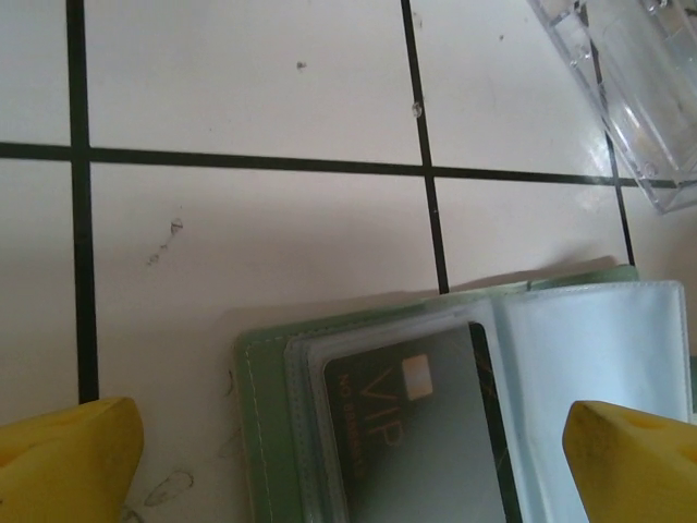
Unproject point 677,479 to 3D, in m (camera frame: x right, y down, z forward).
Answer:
(0.049, 0.032, 0.063)

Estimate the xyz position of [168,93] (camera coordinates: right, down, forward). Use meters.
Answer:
(-0.047, -0.045, 0.112)

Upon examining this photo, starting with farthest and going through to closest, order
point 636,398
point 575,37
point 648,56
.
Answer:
point 648,56, point 575,37, point 636,398

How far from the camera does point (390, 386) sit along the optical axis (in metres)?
0.114

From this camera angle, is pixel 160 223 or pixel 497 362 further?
pixel 497 362

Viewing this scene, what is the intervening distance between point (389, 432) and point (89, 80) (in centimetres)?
11.6

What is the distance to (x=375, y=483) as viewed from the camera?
109 millimetres

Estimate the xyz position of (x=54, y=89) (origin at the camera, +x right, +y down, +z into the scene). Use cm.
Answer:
(-6.9, -4.1, 10.1)

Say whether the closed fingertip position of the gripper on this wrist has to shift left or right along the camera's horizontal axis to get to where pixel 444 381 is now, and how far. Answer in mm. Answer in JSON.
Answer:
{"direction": "right", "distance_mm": 26}

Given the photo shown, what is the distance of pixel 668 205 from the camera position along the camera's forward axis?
0.198 meters

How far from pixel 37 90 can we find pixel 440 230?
0.115m

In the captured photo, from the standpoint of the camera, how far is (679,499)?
0.063 metres

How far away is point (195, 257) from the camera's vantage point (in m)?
0.109

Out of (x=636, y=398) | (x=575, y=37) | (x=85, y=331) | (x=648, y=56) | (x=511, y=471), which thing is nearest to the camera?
(x=85, y=331)

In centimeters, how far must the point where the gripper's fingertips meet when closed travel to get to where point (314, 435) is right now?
2.1

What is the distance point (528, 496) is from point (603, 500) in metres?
0.056

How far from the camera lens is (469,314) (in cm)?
13.1

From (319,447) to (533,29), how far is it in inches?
7.11

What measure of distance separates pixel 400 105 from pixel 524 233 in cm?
6.5

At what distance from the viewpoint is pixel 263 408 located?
0.358 feet

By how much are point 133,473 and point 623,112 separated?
230mm

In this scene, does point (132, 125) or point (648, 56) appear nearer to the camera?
point (132, 125)

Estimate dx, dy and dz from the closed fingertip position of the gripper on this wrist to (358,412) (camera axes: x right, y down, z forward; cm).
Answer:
(0.2, 0.4, 1.6)

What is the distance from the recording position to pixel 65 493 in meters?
0.071

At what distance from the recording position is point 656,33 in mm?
216

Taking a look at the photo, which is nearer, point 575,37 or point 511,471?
point 511,471

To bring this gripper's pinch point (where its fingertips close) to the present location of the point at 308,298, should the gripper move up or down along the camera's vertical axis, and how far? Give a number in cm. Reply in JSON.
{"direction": "up", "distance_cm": 2.5}
